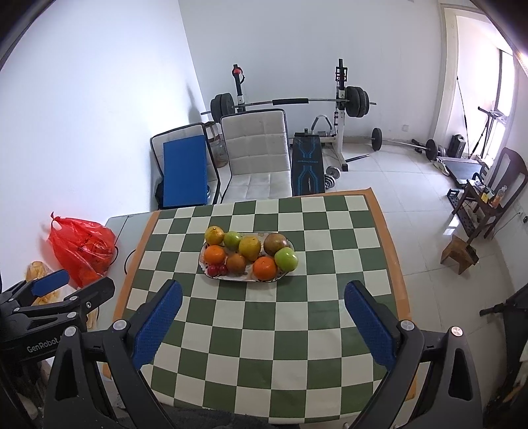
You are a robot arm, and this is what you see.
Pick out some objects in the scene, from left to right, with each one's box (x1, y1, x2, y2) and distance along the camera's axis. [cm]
1. white cushioned chair: [150, 123, 220, 204], 114.8 cm
2. blue board: [163, 135, 207, 208], 115.4 cm
3. barbell: [201, 86, 377, 123], 145.8 cm
4. orange fruit: [204, 245, 226, 265], 53.9 cm
5. orange fruit: [204, 226, 224, 245], 56.1 cm
6. white cushioned chair: [221, 109, 292, 202], 118.4 cm
7. green apple: [223, 231, 242, 251], 55.7 cm
8. orange fruit: [252, 256, 277, 280], 49.0 cm
9. green apple: [274, 247, 298, 272], 48.1 cm

